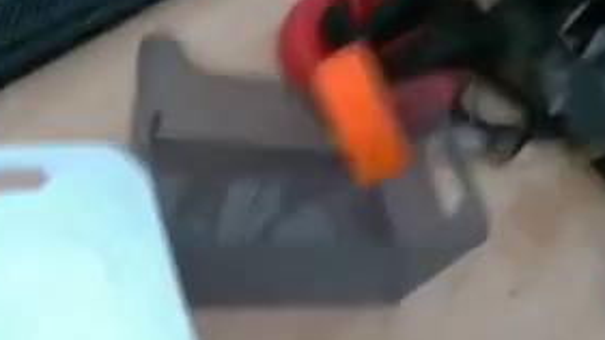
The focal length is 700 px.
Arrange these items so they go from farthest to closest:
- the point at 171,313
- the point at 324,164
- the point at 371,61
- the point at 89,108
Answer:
1. the point at 324,164
2. the point at 89,108
3. the point at 371,61
4. the point at 171,313

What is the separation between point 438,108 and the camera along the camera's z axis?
49.7cm

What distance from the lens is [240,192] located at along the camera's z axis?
45.5 centimetres

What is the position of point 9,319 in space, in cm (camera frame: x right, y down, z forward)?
(-13.2, 6.8, 31.0)

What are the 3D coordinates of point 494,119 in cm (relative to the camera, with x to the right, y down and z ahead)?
(16.2, -4.1, 59.6)

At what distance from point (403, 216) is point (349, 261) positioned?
116 mm

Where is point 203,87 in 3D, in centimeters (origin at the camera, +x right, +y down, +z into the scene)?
(-6.0, -4.9, 43.5)

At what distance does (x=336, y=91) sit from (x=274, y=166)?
0.17 metres

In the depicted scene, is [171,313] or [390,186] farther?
[390,186]

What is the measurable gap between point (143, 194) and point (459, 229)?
187 mm

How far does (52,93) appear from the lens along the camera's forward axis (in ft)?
1.47

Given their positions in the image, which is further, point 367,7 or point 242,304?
point 367,7

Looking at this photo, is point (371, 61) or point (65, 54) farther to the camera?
point (65, 54)

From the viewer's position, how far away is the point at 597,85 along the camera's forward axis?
28.1 centimetres

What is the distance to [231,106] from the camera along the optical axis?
45.5 centimetres

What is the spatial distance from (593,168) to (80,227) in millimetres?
465

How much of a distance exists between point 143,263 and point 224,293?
8.6 centimetres

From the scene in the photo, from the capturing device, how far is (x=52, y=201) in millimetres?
336

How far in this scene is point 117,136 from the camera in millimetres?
445

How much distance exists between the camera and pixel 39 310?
318 millimetres

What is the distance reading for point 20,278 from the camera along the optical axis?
31.9 cm

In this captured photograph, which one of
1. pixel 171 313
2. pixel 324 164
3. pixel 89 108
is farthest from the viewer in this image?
pixel 324 164

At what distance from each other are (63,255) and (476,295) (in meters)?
0.28
